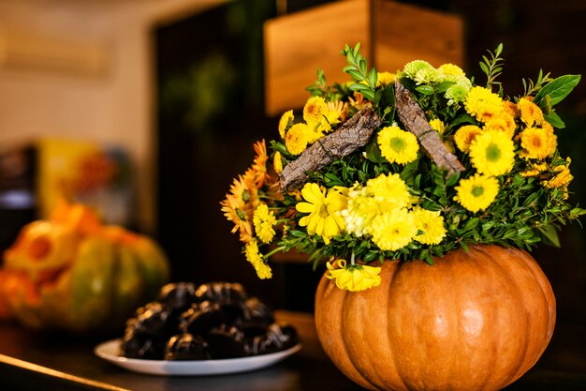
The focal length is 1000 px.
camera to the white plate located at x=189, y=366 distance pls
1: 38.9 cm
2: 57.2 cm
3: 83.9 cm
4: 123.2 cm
4
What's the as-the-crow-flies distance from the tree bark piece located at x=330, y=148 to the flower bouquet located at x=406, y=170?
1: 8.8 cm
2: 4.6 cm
1
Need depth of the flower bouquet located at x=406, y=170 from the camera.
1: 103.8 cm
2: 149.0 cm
1
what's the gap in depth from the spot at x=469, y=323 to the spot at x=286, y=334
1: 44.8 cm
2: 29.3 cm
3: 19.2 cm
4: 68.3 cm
2
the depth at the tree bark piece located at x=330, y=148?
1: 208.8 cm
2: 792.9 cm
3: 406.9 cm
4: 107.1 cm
4
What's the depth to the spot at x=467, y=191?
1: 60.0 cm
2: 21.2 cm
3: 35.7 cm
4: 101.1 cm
4
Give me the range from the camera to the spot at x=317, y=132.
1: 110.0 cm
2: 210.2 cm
1
